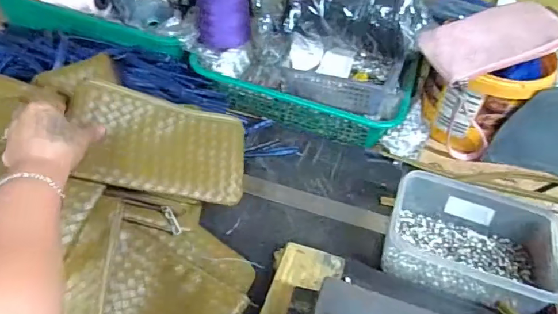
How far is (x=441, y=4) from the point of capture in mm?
729

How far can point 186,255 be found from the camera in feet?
1.738

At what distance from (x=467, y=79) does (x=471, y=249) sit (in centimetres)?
22.8

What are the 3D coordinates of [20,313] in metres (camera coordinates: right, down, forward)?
(-0.160, 0.097, 0.284)

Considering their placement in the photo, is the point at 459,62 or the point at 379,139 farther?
the point at 379,139

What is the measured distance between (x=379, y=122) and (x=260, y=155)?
19.1 centimetres

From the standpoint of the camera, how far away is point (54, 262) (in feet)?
1.069

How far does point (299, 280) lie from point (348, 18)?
1.228 feet

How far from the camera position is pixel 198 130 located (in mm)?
548

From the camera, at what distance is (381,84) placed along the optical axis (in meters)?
0.726

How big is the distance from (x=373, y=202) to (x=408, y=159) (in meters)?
0.116

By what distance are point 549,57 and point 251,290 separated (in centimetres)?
57.0

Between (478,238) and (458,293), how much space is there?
0.313 feet

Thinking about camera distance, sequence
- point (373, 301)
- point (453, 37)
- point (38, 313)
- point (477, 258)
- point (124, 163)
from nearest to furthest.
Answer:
point (38, 313) → point (373, 301) → point (124, 163) → point (477, 258) → point (453, 37)

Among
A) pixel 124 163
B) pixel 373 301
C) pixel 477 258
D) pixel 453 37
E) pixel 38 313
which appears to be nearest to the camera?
pixel 38 313

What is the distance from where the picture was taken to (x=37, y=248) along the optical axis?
1.048 ft

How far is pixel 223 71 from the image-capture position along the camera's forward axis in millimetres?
724

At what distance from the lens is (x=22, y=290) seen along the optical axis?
0.294 metres

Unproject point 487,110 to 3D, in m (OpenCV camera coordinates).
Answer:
(0.314, -0.071, 0.689)

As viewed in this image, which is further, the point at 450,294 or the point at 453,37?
the point at 453,37

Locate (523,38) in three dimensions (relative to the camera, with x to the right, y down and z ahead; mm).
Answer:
(357, -174, 669)

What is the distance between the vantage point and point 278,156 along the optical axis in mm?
687

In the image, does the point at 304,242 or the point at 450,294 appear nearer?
the point at 450,294
